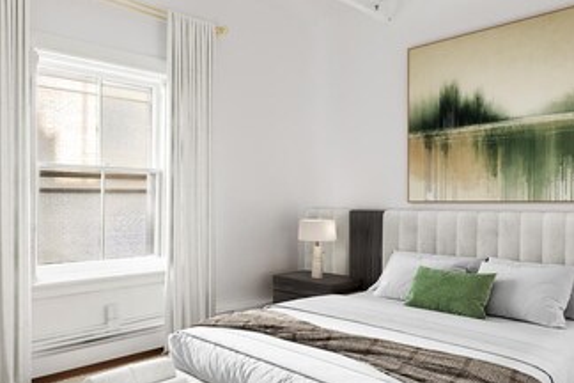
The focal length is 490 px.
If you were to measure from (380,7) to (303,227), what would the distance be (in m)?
2.21

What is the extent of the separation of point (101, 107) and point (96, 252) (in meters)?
1.19

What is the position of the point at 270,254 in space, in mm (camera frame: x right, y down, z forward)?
(-209, 652, 5008)

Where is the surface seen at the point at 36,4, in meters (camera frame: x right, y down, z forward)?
(-1.79, -1.33, 3.26)

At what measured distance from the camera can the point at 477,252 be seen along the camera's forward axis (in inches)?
164

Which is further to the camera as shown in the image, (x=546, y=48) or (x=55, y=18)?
(x=546, y=48)

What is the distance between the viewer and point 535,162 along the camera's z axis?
13.2 ft

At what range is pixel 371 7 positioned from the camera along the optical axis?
484 cm

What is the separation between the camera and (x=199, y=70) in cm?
426

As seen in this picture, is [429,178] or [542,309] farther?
[429,178]

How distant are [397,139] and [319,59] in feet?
4.22

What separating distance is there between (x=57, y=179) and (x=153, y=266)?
1100mm

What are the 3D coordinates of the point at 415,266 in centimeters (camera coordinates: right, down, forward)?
(96, 59, 396)

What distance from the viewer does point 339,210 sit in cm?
500

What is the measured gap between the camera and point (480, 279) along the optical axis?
3.44m

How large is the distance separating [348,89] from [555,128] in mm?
1890

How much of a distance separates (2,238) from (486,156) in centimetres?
374

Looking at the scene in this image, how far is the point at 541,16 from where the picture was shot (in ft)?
13.2

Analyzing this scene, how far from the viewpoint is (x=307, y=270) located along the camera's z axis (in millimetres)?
5135

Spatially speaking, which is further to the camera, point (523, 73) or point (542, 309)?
point (523, 73)

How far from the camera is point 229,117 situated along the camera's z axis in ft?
15.1
